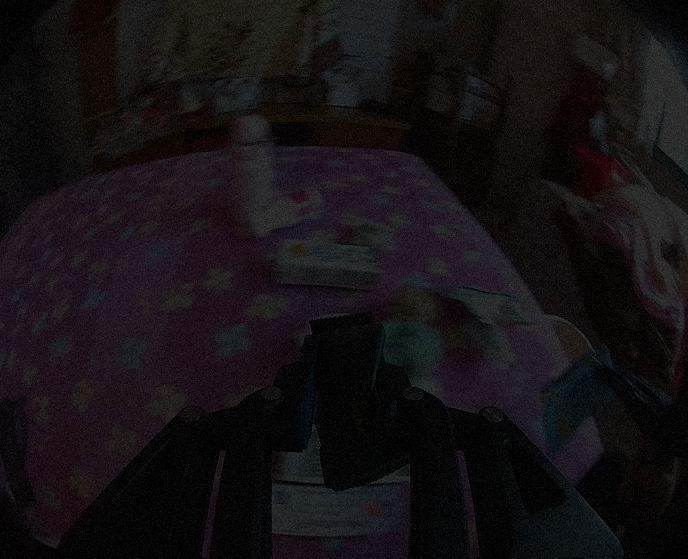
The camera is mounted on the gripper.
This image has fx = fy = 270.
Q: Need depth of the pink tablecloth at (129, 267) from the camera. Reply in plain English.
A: Along the camera's viewing axis, the pink tablecloth at (129, 267) is 30.5 cm out.
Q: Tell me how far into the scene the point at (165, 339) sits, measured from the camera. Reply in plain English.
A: Looking through the camera, the point at (165, 339) is about 24.5 cm away.
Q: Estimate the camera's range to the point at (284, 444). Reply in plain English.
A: The point at (284, 444) is at a depth of 6.2 cm.
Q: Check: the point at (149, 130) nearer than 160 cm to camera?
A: Yes.
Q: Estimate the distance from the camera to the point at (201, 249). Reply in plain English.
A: The distance between the lens and the point at (201, 249) is 34.7 cm.
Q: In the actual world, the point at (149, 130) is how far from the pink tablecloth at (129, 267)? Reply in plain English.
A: The straight-line distance between the point at (149, 130) and the pink tablecloth at (129, 267) is 112.9 cm.
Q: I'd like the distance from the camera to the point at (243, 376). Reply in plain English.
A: The distance between the camera and the point at (243, 376) comes out to 23.5 cm.
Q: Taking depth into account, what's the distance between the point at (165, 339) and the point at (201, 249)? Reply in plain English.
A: Taking depth into account, the point at (165, 339) and the point at (201, 249) are 15.1 cm apart.
